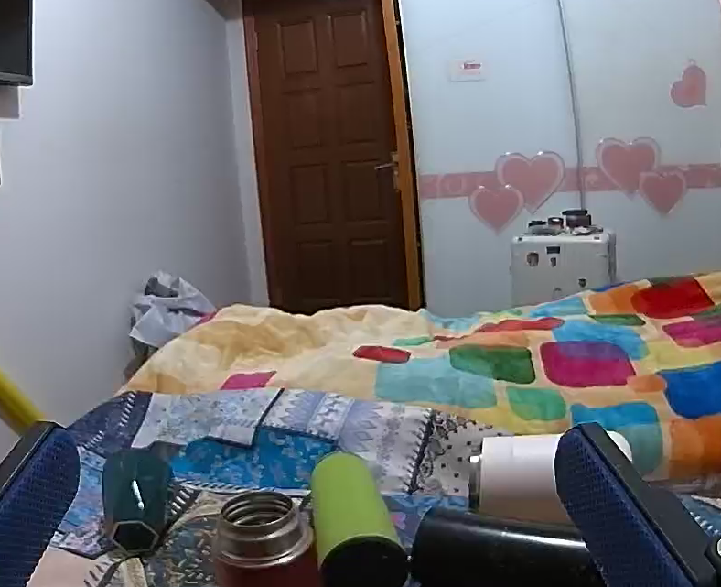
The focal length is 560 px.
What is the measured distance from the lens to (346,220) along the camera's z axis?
3.011m

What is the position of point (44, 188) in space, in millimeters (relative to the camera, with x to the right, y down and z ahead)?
(-999, -330, 1576)

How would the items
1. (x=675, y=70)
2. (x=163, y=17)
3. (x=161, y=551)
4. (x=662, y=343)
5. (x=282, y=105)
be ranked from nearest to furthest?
(x=161, y=551), (x=662, y=343), (x=675, y=70), (x=163, y=17), (x=282, y=105)

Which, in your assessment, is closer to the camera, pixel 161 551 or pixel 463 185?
pixel 161 551

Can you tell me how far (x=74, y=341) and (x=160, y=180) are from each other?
86.7 centimetres

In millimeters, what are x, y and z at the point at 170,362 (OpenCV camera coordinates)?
(-347, 128, 996)

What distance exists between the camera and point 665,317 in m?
1.059

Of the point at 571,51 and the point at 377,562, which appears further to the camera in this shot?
the point at 571,51

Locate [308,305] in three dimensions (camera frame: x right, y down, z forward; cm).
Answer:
(-28.9, 6.7, 316.6)

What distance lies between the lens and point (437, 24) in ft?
7.101

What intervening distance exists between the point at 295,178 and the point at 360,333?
6.676 feet

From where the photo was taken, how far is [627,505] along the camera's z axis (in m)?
0.084

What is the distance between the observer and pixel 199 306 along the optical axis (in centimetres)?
209.7

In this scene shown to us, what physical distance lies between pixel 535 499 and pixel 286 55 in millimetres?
2943

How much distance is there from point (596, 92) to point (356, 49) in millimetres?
1327

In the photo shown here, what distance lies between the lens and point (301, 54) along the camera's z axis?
9.492 feet

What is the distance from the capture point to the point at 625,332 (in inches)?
39.20

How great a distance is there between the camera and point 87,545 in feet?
1.496

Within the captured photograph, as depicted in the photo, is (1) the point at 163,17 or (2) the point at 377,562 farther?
(1) the point at 163,17

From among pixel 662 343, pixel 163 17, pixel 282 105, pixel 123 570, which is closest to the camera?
pixel 123 570

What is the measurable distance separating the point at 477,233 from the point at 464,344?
139.1 centimetres

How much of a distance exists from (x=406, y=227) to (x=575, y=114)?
854 millimetres

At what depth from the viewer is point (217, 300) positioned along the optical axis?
275.2cm
